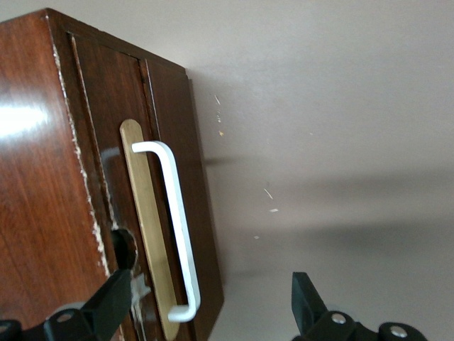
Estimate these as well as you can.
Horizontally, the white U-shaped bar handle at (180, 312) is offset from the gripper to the left.
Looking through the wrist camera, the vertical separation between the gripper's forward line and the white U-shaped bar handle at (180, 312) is 7.1 cm down.
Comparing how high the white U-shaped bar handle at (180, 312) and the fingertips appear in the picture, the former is lower.
